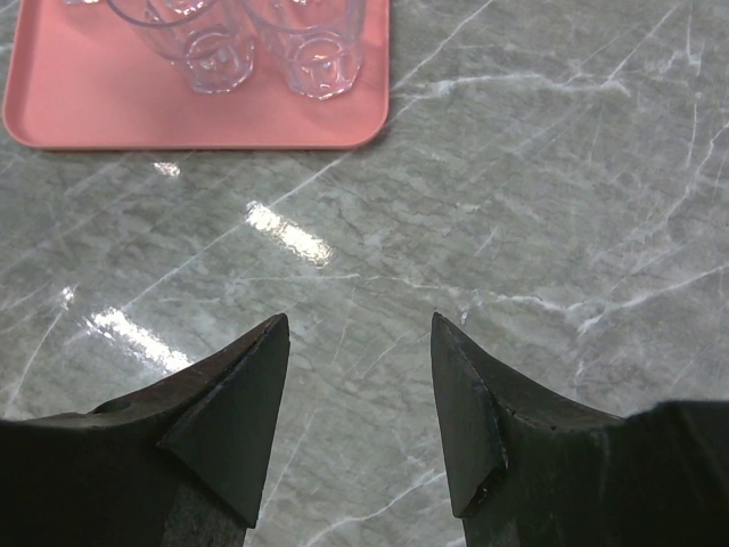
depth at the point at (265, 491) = 0.311m
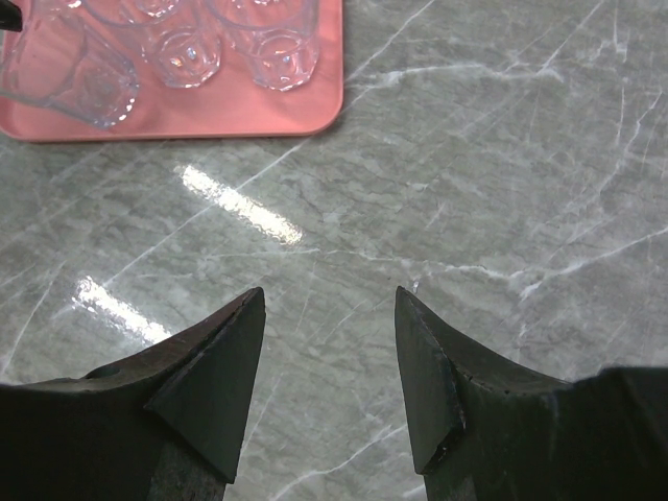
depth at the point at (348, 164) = 0.350m
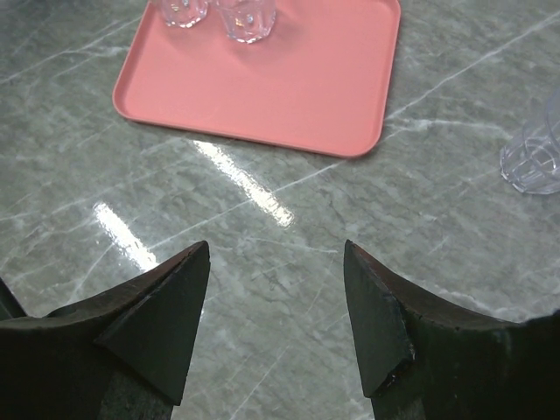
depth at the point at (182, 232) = 0.360m
